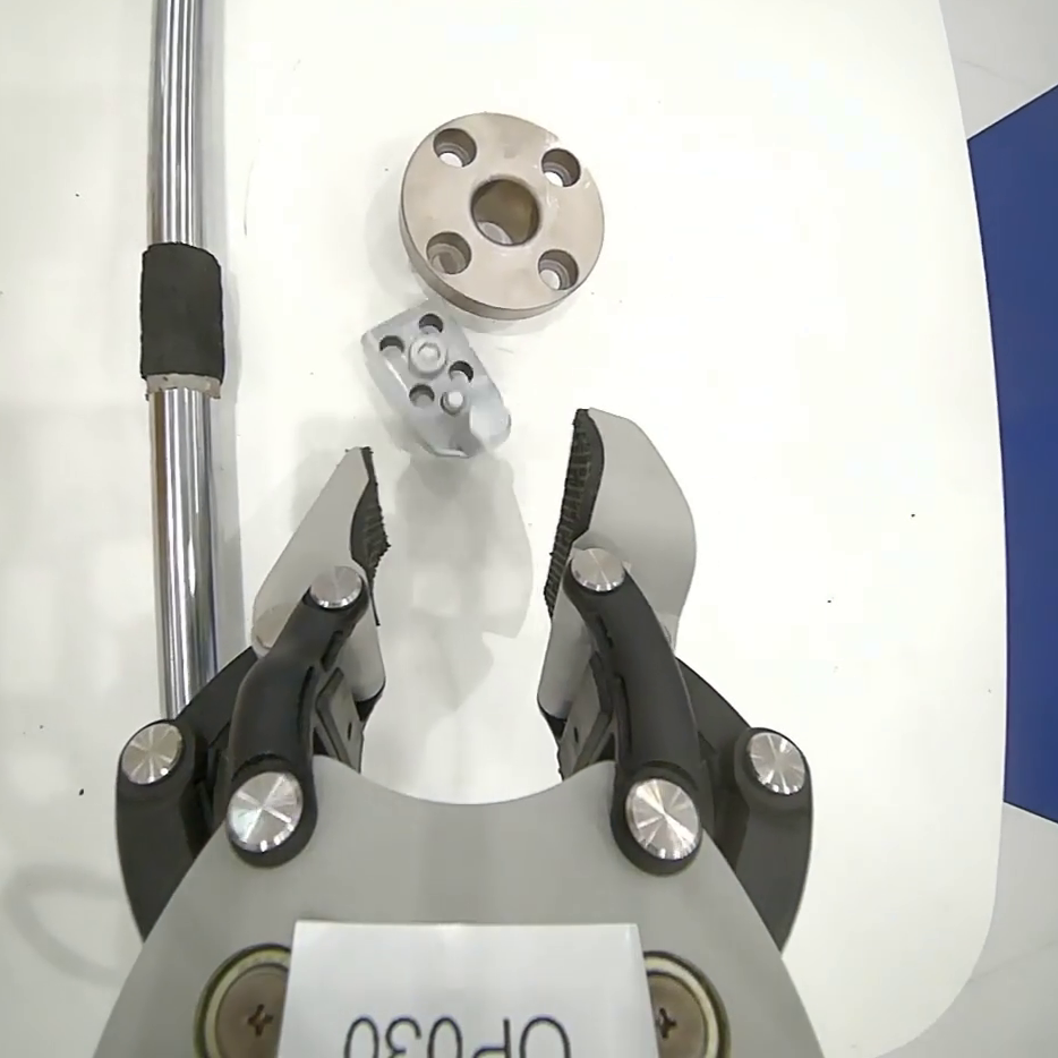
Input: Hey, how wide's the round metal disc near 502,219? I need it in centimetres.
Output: 5.7 cm
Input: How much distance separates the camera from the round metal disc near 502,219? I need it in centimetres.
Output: 15.2 cm
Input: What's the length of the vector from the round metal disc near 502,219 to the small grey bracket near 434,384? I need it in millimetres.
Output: 50 mm
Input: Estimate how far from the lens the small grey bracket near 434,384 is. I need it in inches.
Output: 6.0 in
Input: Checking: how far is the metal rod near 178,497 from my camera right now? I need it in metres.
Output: 0.133 m
